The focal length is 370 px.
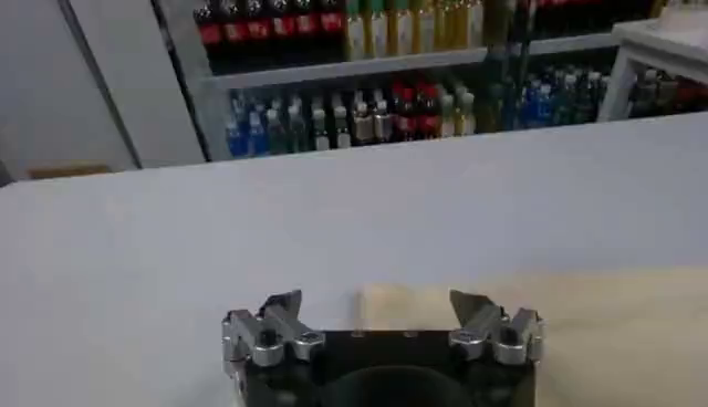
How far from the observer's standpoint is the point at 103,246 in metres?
0.348

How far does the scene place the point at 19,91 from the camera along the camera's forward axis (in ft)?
5.440

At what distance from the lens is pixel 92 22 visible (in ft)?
5.025

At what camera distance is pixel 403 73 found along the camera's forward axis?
1291mm

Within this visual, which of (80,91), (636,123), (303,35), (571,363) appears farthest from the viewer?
(80,91)

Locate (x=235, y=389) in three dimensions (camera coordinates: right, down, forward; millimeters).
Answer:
(-71, 107, 214)

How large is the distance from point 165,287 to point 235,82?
3.135 feet

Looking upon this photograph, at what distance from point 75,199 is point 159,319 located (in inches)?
10.02

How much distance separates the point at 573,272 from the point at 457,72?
1.194 m

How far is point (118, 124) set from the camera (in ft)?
5.801

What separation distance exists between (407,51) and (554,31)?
464 millimetres

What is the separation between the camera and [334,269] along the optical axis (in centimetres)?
29.8

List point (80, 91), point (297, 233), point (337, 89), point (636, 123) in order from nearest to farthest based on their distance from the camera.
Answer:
1. point (297, 233)
2. point (636, 123)
3. point (337, 89)
4. point (80, 91)

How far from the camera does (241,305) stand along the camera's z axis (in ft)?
0.899

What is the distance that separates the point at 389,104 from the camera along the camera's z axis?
124.5 cm

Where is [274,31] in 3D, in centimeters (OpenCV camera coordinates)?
(-23.5, -51.8, 106.6)

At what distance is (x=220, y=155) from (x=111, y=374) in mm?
1056

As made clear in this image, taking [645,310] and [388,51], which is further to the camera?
[388,51]

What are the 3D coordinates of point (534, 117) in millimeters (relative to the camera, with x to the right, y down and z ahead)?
(612, -308, 1238)

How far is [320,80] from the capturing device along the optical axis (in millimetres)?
1333

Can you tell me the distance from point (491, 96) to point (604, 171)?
86.9 cm

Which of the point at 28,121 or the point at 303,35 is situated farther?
the point at 28,121

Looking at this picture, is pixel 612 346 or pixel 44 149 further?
pixel 44 149
